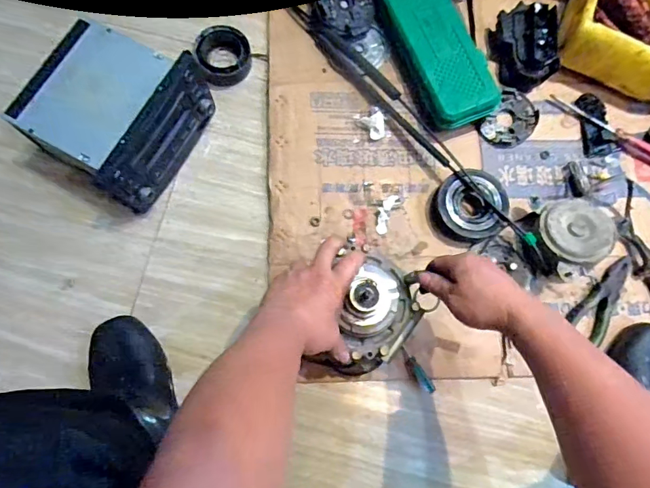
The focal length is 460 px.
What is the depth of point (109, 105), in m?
0.60
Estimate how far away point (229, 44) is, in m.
0.71
